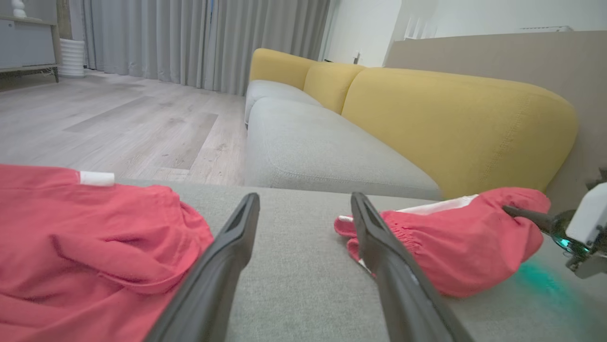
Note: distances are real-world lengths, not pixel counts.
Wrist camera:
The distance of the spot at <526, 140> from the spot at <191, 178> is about 47.2 inches.
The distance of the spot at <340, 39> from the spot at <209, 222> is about 113.1 inches.
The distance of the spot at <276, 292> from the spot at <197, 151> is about 51.4 inches.
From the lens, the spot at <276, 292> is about 7.8 inches away.
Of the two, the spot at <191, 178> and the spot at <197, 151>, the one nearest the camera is the spot at <191, 178>.
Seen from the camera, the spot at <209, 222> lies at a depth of 10.4 inches.
